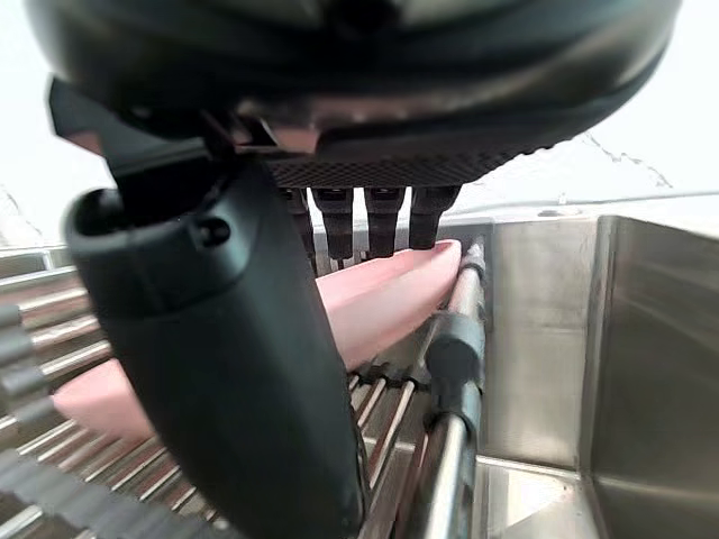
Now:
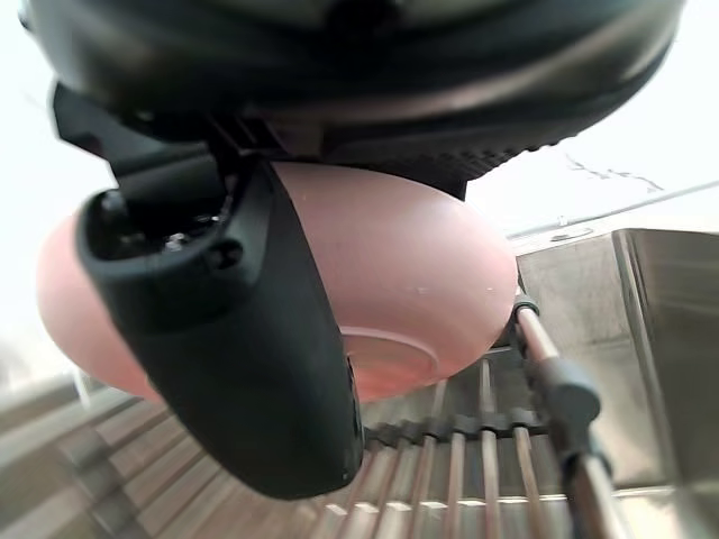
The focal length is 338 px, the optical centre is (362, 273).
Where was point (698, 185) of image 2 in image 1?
[709, 191]
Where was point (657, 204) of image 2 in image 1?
[659, 201]
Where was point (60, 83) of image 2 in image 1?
on the gripper
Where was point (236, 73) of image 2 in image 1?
on the gripper
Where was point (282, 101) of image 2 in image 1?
on the gripper
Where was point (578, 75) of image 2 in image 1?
on the gripper
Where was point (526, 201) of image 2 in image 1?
[530, 170]
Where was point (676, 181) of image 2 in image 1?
[689, 182]
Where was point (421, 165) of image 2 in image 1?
on the gripper
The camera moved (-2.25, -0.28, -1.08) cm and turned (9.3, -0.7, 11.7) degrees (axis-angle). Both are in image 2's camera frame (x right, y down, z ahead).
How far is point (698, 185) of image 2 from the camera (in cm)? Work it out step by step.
Match in image 1: (709, 191)
Lens distortion: too large to triangulate
Depth by eye: about 32.7 cm
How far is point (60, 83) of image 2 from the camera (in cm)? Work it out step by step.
Match in image 1: it moves with the camera, so can't triangulate
Depth by eye: about 4.8 cm
